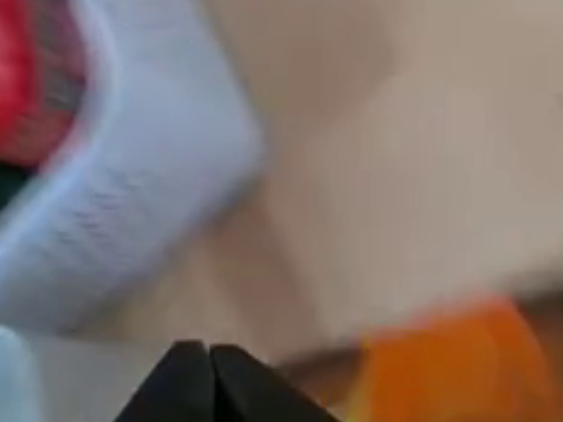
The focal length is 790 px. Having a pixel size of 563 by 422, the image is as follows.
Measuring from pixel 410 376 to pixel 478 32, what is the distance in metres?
0.102

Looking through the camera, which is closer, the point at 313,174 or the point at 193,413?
the point at 193,413

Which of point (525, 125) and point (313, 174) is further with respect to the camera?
point (313, 174)

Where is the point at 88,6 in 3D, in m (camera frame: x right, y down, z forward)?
(-0.057, -0.060, 0.228)

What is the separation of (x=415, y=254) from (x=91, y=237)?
10.6cm

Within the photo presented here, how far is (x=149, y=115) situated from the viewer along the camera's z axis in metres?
0.234

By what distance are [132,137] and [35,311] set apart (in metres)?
0.098

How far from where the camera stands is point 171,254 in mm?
307

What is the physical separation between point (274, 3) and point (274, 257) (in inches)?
3.62

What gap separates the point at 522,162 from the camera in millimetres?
232

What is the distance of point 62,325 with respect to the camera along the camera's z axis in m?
0.320

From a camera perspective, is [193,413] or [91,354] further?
[91,354]

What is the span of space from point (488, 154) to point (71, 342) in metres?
0.139

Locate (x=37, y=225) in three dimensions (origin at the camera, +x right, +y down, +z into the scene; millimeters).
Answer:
(-76, 4, 239)

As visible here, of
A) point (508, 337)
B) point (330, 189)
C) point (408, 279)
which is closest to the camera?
point (508, 337)

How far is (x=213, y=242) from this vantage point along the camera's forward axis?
0.967ft

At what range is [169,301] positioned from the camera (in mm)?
303

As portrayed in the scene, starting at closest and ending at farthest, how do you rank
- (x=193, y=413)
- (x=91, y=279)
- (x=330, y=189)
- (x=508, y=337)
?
(x=193, y=413)
(x=508, y=337)
(x=330, y=189)
(x=91, y=279)

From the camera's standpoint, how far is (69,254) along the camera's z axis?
268 mm

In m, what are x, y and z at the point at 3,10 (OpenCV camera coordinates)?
(-0.092, -0.067, 0.253)

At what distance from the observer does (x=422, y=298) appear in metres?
0.243

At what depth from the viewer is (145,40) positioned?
244mm

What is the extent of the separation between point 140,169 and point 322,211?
6.3 centimetres
